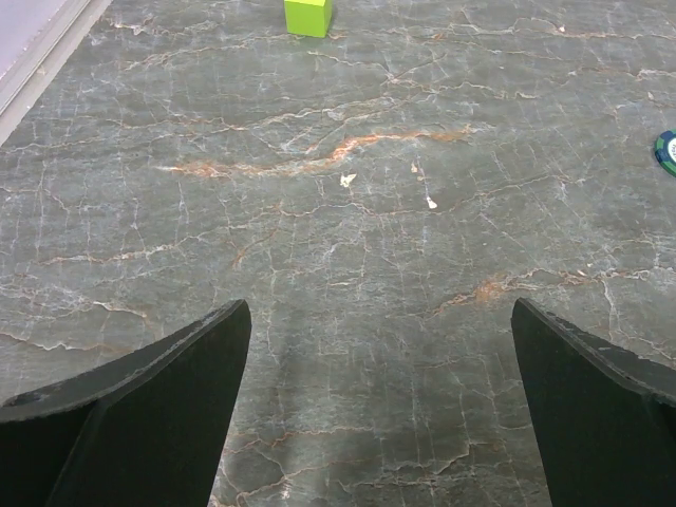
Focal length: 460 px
What's the z-distance of pixel (659, 142) from the camera, in inches? Return JSON.

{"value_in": 10.2}

depth from camera for pixel (190, 162)
Report lengths in inches. Return JSON.

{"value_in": 10.1}

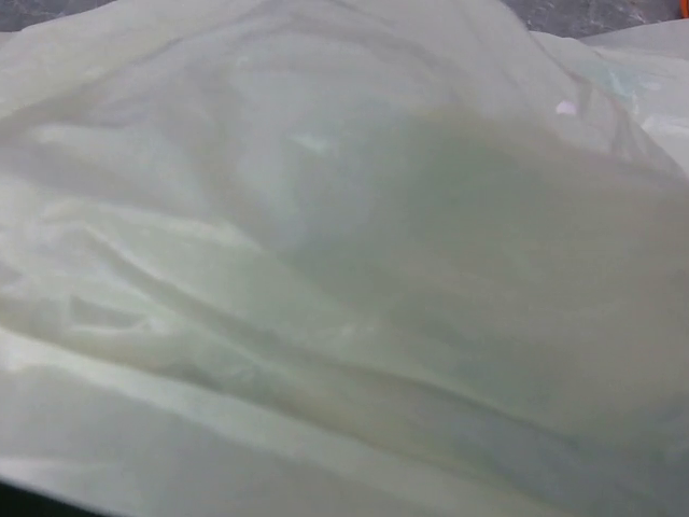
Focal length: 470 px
What's the z-distance of pixel (311, 329) from the camera, in inches? Return JSON.

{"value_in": 6.5}

depth from camera for pixel (300, 88)
Report lengths in inches. Return JSON.

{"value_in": 8.2}

